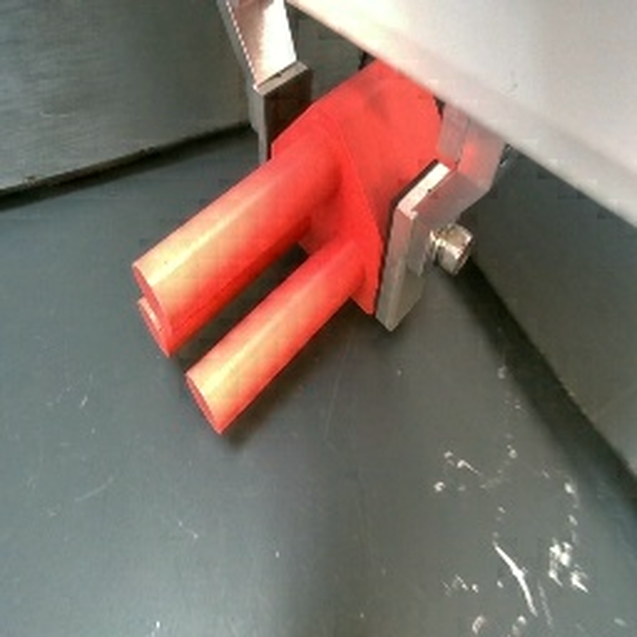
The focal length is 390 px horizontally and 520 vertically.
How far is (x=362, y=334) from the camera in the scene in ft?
0.471

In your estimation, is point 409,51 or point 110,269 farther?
point 110,269

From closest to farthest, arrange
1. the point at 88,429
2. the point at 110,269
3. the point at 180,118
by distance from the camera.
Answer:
the point at 88,429 → the point at 110,269 → the point at 180,118

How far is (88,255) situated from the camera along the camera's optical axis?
0.515 ft

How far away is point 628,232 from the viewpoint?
121 millimetres

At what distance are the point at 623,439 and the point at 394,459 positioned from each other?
2.60 inches

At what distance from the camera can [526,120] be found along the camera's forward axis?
0.063m

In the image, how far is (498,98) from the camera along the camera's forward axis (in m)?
0.065

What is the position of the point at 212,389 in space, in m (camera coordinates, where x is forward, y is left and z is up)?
(0.109, 0.028, -0.014)

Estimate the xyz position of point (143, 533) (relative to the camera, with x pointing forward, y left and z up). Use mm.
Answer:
(107, 47, -44)

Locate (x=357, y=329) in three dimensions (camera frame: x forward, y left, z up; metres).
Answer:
(0.145, -0.017, -0.002)

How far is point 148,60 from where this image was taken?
17.4 cm

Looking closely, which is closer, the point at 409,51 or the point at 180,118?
the point at 409,51

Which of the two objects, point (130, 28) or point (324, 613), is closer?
point (324, 613)

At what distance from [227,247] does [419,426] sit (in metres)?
0.074

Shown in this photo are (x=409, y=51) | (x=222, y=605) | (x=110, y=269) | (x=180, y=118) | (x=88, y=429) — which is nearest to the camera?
(x=409, y=51)

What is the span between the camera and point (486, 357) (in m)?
0.141

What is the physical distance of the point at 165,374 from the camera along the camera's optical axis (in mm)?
132

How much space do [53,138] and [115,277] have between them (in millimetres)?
59

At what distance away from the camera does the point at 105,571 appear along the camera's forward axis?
10.2 centimetres

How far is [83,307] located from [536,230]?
6.56 inches

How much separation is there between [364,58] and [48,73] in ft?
0.487

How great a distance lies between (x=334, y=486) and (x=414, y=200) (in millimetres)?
66
